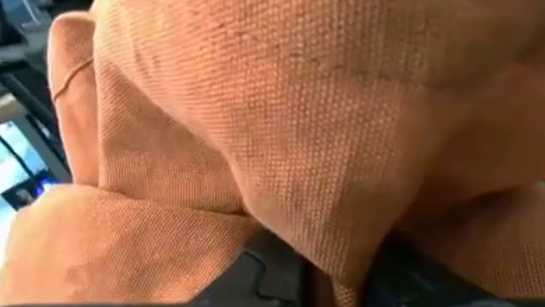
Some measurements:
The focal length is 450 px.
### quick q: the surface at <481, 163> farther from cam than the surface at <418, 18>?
Yes.

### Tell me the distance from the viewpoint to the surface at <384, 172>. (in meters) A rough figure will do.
0.07

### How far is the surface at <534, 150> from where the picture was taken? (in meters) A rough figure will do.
0.09

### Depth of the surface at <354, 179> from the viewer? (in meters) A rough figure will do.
0.07

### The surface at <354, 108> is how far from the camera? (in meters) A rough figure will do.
0.07

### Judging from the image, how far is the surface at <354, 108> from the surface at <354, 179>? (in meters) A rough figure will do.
0.01

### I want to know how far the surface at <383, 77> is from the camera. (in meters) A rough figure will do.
0.07

